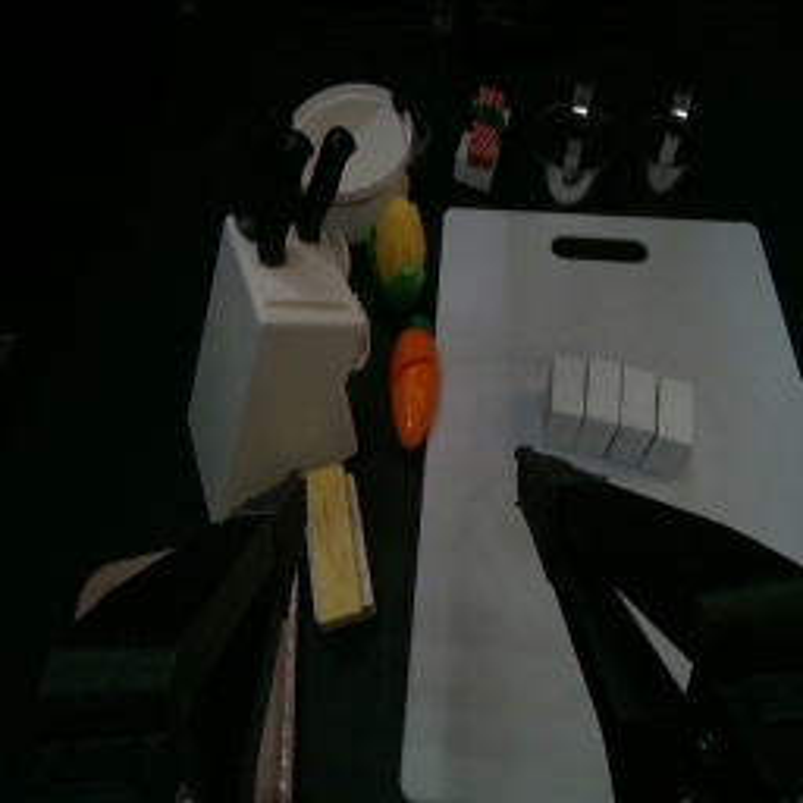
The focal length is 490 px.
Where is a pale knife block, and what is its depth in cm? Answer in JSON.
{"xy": [261, 371], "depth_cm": 26.2}
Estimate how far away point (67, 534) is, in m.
0.344
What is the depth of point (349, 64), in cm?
55.6
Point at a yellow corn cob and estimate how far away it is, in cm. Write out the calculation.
Location: (399, 239)
Endpoints: (371, 255), (425, 255)
Size in pixels = 425 - 371 = 54 px
True size ~ 4.2 cm
Depth = focal length * true size / size in pixels = 490 * 4.2 / 54 = 38.1 cm
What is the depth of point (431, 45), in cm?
56.2
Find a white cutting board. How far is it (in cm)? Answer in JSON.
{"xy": [497, 377], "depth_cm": 37.3}
